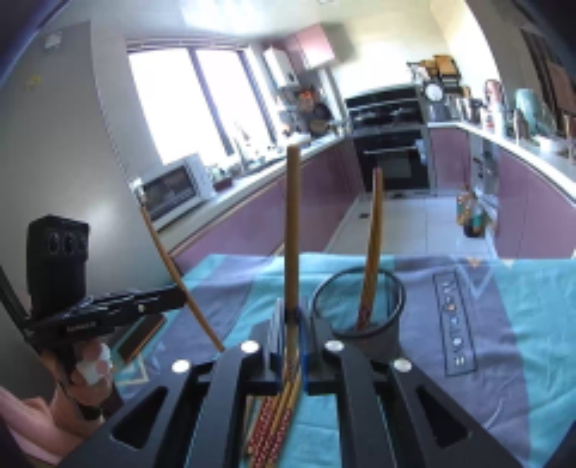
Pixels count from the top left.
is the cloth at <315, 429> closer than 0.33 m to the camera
Yes

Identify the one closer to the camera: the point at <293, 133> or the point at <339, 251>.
point at <339, 251>

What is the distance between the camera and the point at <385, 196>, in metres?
2.24

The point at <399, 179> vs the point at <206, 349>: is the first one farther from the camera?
Yes

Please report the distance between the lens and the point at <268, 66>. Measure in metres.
1.84

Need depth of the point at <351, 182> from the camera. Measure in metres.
2.23

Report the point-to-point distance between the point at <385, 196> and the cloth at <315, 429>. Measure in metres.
2.45

